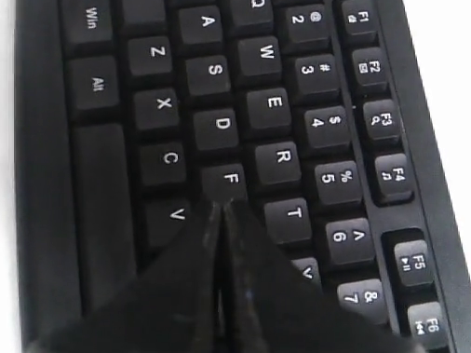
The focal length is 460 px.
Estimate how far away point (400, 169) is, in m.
0.154
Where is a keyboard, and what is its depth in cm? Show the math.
Location: (212, 61)
Edges: (16, 148), (437, 148)
Size in pixels = 437 - 16 = 421 px
Physical size ≈ 14.5 cm
Depth = focal length · physical size / size in pixels = 460 · 14.5 / 421 = 15.8 cm
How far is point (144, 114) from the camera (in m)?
0.153
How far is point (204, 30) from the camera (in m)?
0.160
